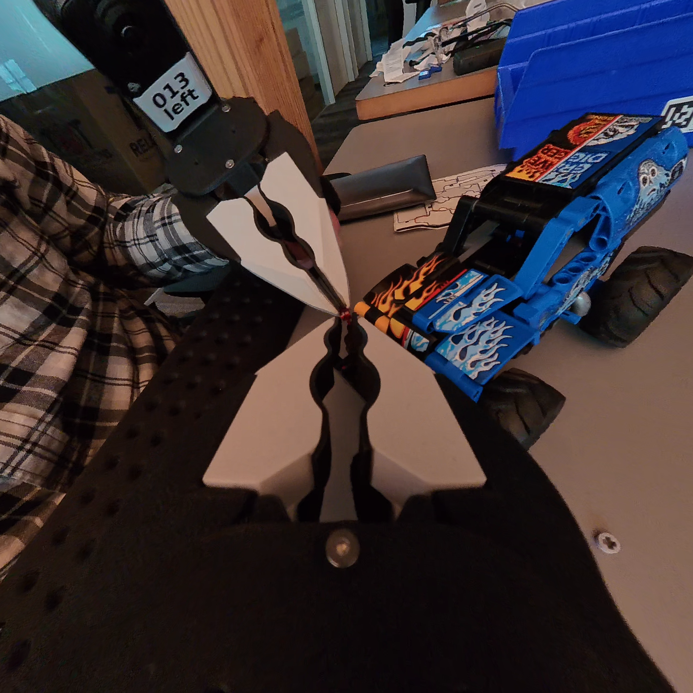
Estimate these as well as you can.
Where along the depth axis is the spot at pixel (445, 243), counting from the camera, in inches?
Seen from the camera, the spot at pixel (445, 243) lies at a depth of 5.7 in.
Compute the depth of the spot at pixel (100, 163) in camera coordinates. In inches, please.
The spot at pixel (100, 163) has a depth from the camera of 85.2 in.
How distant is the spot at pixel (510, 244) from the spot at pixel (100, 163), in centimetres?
Measured point to point, the spot at pixel (100, 163) and the spot at pixel (510, 244) are 307.6 cm apart.
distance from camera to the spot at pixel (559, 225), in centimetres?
From the lens, the spot at pixel (559, 225) is about 10.9 cm away.
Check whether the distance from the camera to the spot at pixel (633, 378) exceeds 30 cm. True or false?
false
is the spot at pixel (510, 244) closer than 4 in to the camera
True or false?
false
